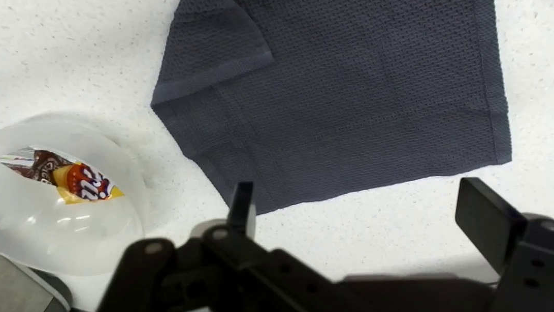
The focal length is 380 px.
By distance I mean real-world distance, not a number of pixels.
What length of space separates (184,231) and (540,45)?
0.475 meters

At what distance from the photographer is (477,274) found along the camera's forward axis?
0.576 m

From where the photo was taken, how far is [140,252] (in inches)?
4.17

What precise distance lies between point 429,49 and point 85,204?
0.428 metres

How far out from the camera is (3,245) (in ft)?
1.456

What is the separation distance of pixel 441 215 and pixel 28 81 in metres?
0.516

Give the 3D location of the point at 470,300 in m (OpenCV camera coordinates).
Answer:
(0.044, 0.033, 0.085)

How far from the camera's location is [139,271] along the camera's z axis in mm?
98

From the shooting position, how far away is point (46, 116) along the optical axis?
429 mm

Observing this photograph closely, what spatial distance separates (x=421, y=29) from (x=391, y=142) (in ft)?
0.426

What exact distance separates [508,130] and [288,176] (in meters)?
0.250

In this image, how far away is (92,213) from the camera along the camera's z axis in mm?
473

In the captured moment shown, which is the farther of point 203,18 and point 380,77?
point 380,77

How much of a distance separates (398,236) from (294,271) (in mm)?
477

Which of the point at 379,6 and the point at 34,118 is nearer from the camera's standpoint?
the point at 379,6

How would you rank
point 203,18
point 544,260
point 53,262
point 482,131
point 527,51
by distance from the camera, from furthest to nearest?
point 53,262
point 482,131
point 527,51
point 203,18
point 544,260

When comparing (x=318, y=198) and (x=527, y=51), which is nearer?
(x=527, y=51)

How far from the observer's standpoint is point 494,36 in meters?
0.341

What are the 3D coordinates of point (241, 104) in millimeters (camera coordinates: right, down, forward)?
(-38, -55, 406)

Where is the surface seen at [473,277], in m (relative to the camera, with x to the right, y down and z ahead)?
(0.305, 0.188, 0.580)

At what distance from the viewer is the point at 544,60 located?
1.194 ft

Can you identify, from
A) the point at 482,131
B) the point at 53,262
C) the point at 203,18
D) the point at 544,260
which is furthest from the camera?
the point at 53,262

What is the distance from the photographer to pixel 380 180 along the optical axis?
1.521 feet
